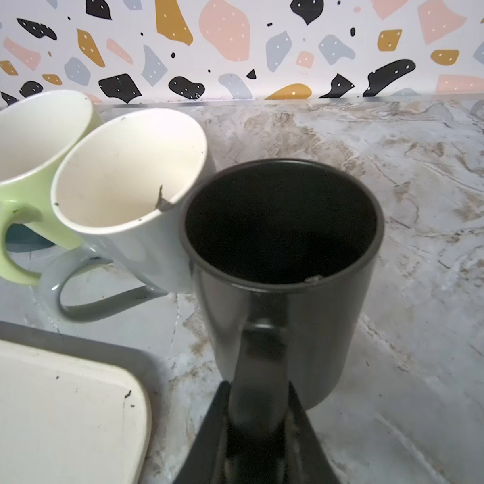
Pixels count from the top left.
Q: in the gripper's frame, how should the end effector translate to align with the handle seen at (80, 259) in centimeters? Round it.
Left: 8cm, then up: 2cm.
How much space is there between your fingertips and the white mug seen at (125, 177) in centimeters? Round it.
14cm.
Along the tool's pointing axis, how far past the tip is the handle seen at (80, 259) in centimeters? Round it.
5cm.
